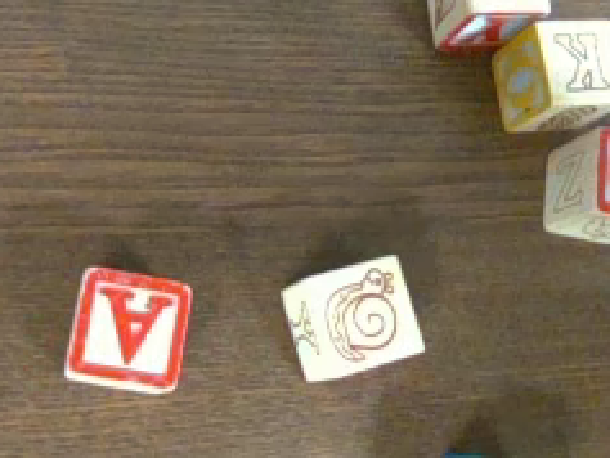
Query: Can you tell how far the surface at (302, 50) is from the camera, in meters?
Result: 0.292 m, roughly.
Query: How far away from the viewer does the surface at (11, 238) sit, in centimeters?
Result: I'd estimate 25.0 cm.
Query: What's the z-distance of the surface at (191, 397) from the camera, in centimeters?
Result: 25.5 cm or so.
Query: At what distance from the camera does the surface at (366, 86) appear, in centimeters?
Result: I'd estimate 29.6 cm.
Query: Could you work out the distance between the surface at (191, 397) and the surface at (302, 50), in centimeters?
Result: The distance is about 12.4 cm.
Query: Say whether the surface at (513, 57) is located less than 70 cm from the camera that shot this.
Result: Yes
